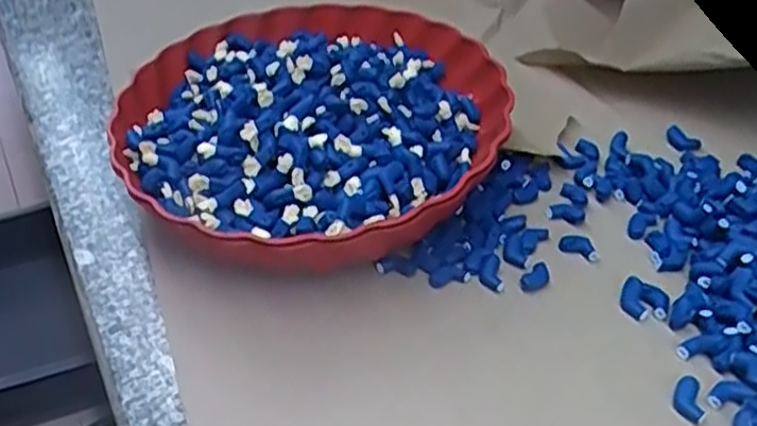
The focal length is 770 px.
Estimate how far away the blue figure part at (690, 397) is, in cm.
36.8
